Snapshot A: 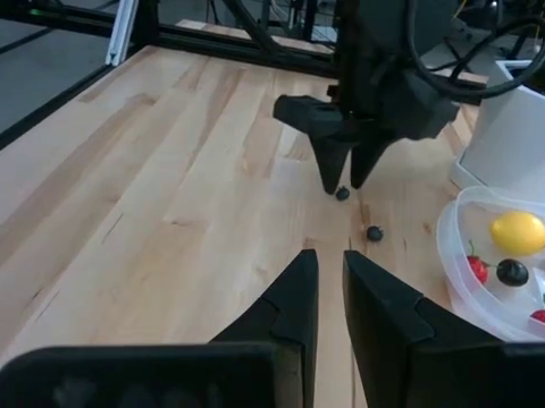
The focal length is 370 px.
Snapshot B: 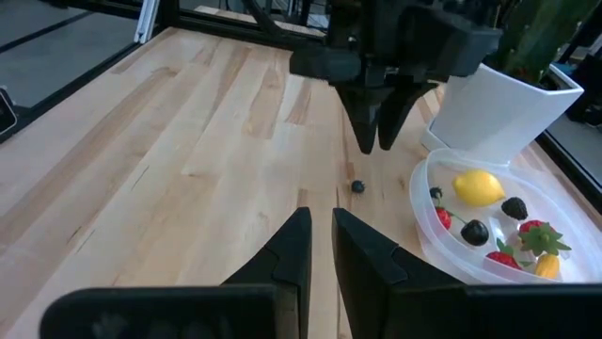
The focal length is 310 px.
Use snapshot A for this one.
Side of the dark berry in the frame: right.
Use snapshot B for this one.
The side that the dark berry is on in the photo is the right.
